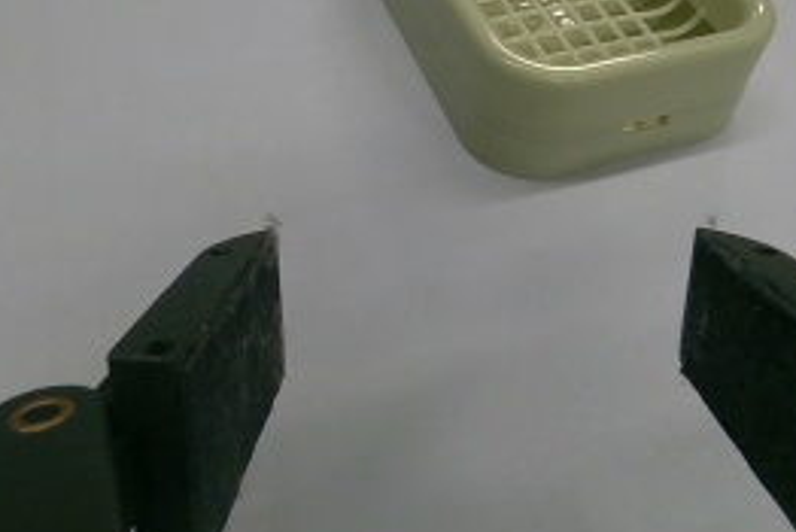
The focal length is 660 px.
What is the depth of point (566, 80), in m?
0.155
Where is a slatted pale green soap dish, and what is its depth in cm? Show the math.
Position in the image: (578, 16)
Opposite edges: (399, 24), (773, 24)
Span in the image = 773 − 399 = 374 px
True span ≈ 10.2 cm
Depth = focal length × true span ÷ span in the image = 660 × 10.2 ÷ 374 = 18.0 cm
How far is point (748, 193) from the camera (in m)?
0.178
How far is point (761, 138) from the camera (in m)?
0.190
